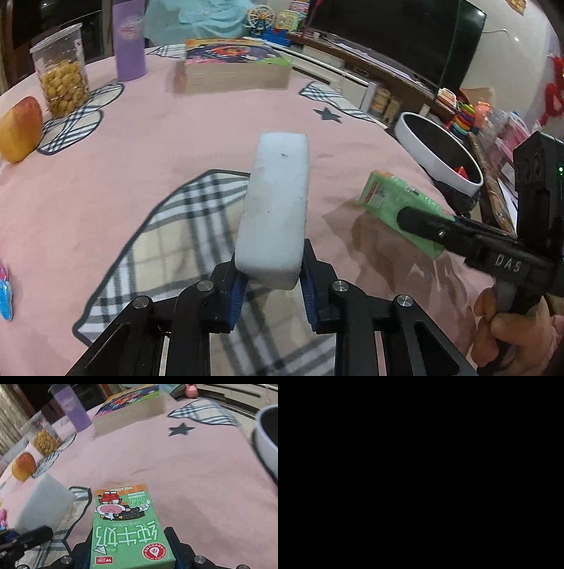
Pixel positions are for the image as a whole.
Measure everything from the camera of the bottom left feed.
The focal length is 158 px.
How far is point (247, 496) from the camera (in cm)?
11.9
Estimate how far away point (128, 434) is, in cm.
30.5
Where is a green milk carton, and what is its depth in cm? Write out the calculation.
Location: (128, 534)
Endpoints: (90, 540), (163, 531)
Apparent size = √((163 − 90)² + (540 − 531)²) = 74 px
True size ≈ 4.6 cm
Depth = focal length × true size ÷ apparent size = 158 × 4.6 ÷ 74 = 9.8 cm
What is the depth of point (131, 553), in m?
0.083
